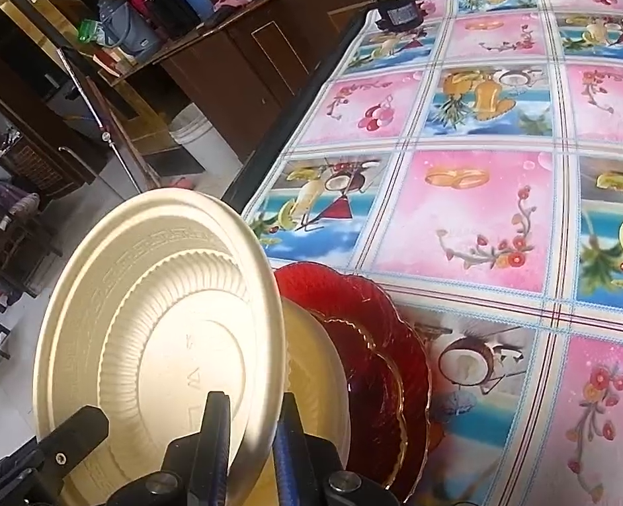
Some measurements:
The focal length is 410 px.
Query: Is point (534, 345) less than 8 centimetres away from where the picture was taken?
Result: No.
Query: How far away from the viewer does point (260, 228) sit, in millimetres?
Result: 380 millimetres.
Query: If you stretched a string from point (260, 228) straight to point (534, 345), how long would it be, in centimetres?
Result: 25.9 centimetres.
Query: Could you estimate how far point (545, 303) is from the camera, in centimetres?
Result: 21.5 centimetres.
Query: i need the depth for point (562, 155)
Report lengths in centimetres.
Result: 27.0 centimetres.
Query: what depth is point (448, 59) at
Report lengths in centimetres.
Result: 42.1 centimetres.
